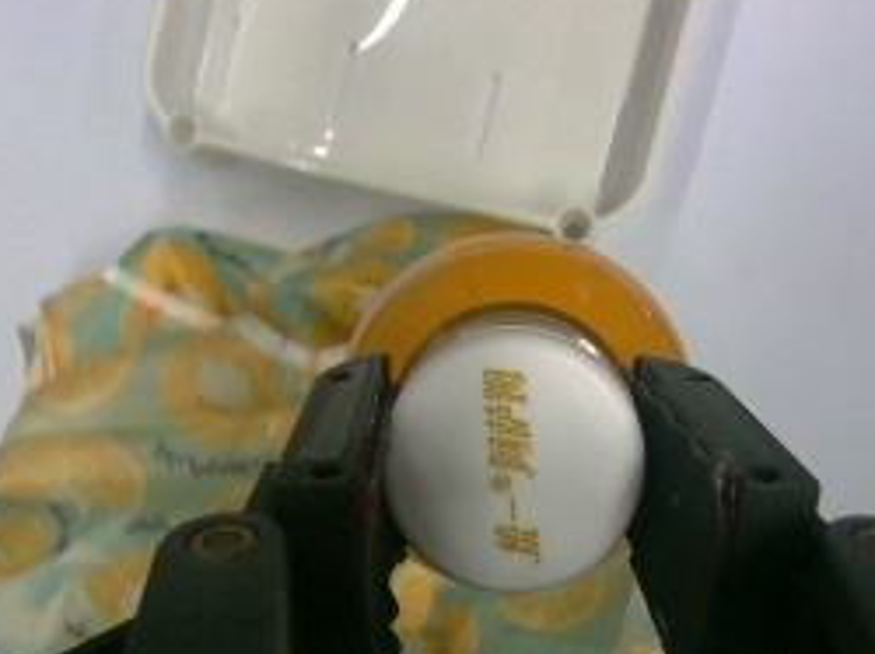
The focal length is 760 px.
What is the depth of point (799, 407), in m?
0.314
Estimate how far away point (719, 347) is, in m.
0.317
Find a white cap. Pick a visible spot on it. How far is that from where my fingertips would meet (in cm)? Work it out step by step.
Where the fingertips would meet: pixel (505, 446), depth ≈ 11.4 cm
White cap: pixel (516, 431), depth ≈ 9.1 cm
Ahead = object depth − fingertip depth = 9.1 − 11.4 = -2.3 cm
Right of the fingertips ≈ -0.1 cm
Down from the fingertips ≈ -0.3 cm
Straight-line distance = √(ahead² + right² + down²) = √((-2.3)² + (-0.1)² + (-0.3)²) = 2.3 cm
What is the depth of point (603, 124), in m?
0.312
